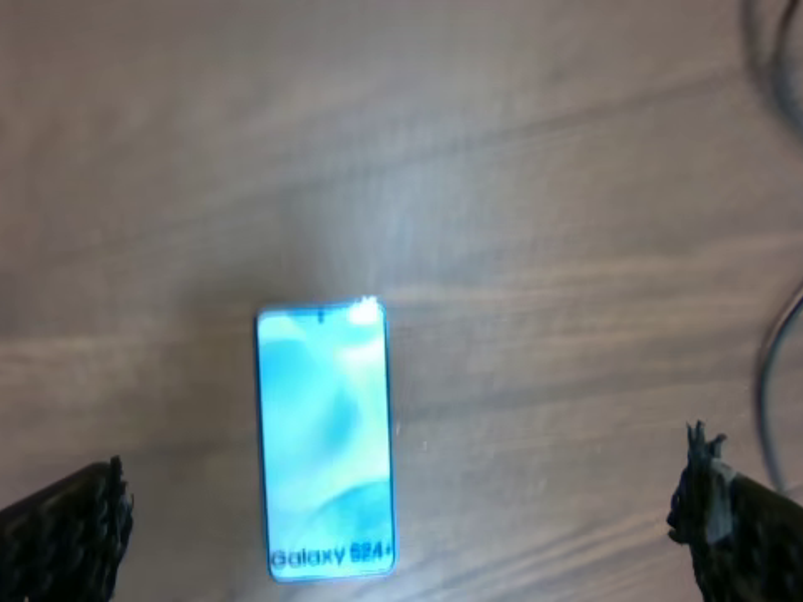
- the phone at pixel (322, 343) ahead of fingertips along the gripper's axis: 19.7 cm
- the phone at pixel (322, 343) horizontal side vs hand: left
